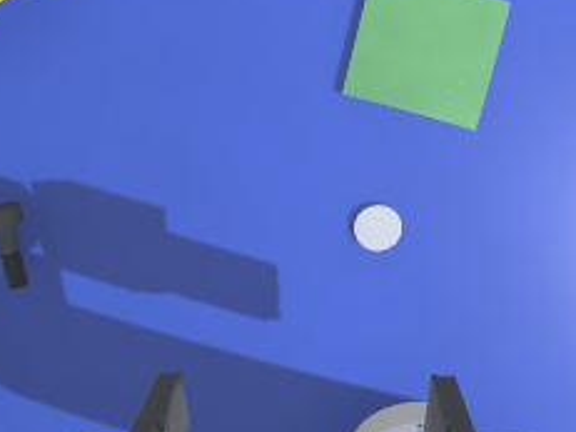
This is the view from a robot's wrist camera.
### If I drew a straight line from the bolt located at x=6, y=240 to the coin located at x=377, y=228, how long would it be?
(A) 154 mm
(B) 81 mm
(C) 43 mm
(A)

### Please determine how far apart pixel x=357, y=260 and the tile located at x=425, y=46 are.
(A) 44 mm
(B) 85 mm
(B)

### Answer this for the image: the bolt located at x=6, y=240 closer to the camera than the tile located at x=425, y=46?
(A) Yes
(B) No
(B)

### Along the viewing direction, how far away is pixel x=397, y=218?
(A) 273 mm
(B) 187 mm
(C) 400 mm
(B)

### Can you tell how far pixel x=499, y=243 is from the camera?
(A) 187 mm
(B) 344 mm
(A)

### Which is at less depth: pixel x=83, y=373 or pixel x=357, y=260?
(A) pixel x=83, y=373
(B) pixel x=357, y=260
(B)

### How far do you reckon pixel x=544, y=348 is from pixel x=26, y=293?
(A) 2423 mm
(B) 239 mm
(C) 1120 mm
(D) 517 mm
(B)

### How much distance lies between pixel x=397, y=218 and pixel x=564, y=288, point to point?
(A) 80 mm
(B) 126 mm
(A)

